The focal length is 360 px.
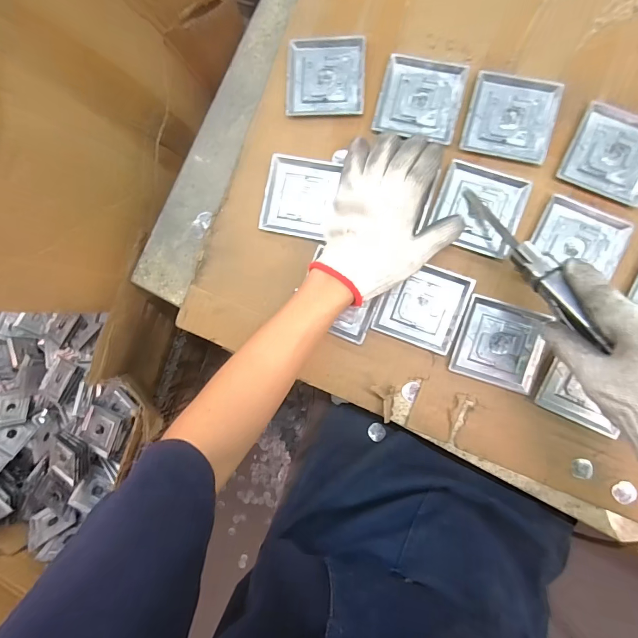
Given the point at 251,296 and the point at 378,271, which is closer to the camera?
the point at 378,271

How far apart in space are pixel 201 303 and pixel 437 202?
30.4 centimetres

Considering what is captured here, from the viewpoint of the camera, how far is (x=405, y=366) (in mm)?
419

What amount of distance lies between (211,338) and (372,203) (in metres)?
0.247

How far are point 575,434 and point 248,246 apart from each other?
0.424 m

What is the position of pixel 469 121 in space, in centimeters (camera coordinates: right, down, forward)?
(17.0, -22.2, 40.9)

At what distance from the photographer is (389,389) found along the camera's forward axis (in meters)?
0.409

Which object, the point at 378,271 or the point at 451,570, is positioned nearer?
the point at 378,271

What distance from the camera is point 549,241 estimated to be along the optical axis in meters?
0.397

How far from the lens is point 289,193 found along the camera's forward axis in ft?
1.420

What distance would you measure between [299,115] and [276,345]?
0.283 metres

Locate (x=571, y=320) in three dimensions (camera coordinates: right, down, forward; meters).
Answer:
(0.221, 0.001, 0.317)

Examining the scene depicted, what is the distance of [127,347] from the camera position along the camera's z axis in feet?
1.768

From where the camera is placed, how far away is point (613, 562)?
93.3 centimetres

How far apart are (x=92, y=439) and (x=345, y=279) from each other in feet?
2.347

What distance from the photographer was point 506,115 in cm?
40.6

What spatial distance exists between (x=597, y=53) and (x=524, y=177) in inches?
6.24

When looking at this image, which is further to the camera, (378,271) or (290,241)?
(290,241)

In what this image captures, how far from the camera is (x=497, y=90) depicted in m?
0.406

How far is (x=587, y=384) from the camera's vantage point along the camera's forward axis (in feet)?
0.945

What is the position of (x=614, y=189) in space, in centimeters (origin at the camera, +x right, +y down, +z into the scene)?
(31.8, -14.0, 39.0)
